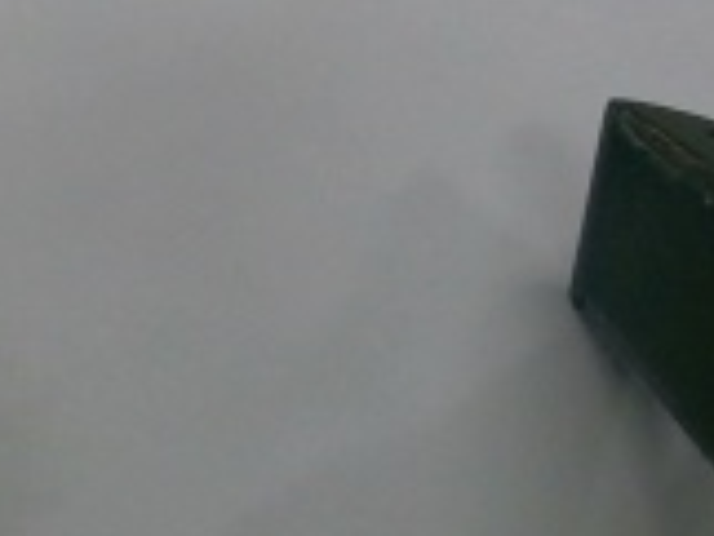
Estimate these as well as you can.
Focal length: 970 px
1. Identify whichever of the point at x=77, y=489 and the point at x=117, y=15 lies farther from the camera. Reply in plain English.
It would be the point at x=117, y=15.
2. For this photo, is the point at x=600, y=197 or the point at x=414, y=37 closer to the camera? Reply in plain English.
The point at x=600, y=197 is the nearer one.
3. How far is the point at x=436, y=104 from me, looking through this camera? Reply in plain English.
It's 12.5 cm away.
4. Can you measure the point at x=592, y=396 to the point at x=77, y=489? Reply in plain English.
5.5 cm or so.
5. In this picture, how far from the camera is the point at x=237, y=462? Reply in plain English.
Approximately 9.8 cm.
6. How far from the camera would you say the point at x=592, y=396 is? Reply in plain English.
The depth is 11.0 cm.
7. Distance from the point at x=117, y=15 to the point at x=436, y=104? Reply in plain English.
That's roughly 4.3 cm.
